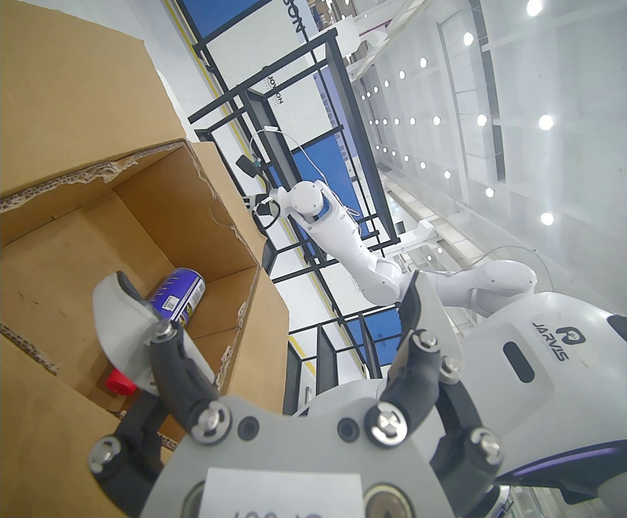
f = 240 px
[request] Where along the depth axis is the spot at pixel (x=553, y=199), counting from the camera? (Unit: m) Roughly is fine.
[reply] 3.5
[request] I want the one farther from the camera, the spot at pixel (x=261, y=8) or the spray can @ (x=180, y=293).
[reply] spot at pixel (x=261, y=8)
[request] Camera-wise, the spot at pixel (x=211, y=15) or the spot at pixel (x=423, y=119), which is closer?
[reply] spot at pixel (x=211, y=15)
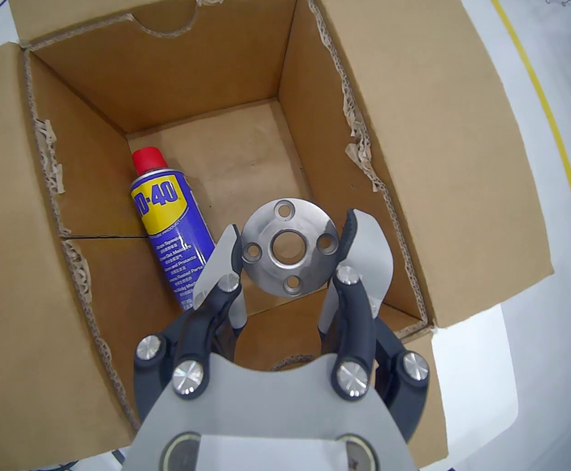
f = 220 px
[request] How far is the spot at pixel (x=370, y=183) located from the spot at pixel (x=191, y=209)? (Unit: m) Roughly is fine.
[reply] 0.2
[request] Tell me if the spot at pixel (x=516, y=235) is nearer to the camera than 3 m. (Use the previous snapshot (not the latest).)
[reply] No
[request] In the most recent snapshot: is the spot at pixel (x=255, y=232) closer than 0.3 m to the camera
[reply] Yes
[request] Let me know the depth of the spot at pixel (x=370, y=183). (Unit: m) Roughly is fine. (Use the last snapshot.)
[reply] 0.2
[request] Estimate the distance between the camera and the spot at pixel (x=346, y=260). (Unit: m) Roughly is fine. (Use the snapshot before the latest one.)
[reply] 0.6
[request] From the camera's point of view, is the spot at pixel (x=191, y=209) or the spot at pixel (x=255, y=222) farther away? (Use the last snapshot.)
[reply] spot at pixel (x=191, y=209)
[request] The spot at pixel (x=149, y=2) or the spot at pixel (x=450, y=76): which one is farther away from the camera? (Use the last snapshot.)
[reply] spot at pixel (x=450, y=76)
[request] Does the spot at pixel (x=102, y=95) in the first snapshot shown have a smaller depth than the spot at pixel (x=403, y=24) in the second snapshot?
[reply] No
